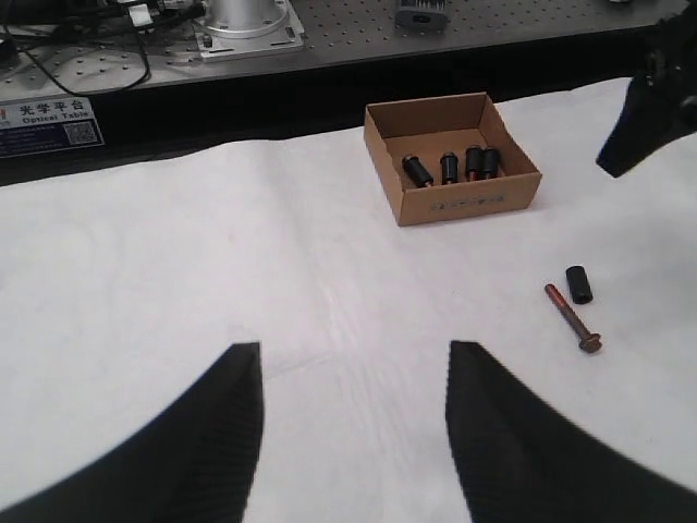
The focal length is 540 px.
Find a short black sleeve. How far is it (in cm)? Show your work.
Pixel: (579, 283)
Endpoints: (574, 266), (583, 304)
Size in pixels = √((583 − 574)² + (304 − 266)²) = 39 px
Actual size ≈ 3.8 cm
Distance from the camera = focal length × actual size ÷ size in pixels = 540 × 3.8 ÷ 39 = 52.6 cm
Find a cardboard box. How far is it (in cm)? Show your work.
Pixel: (457, 201)
Endpoints: (374, 167), (520, 147)
Size in pixels = √((520 − 374)² + (167 − 147)²) = 147 px
Actual size ≈ 16.2 cm
Distance from the camera = focal length × actual size ÷ size in pixels = 540 × 16.2 ÷ 147 = 59.5 cm
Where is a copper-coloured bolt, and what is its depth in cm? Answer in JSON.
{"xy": [572, 316], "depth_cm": 50.2}
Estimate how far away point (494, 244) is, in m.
0.567
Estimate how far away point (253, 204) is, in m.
0.591
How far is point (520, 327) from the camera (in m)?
0.504
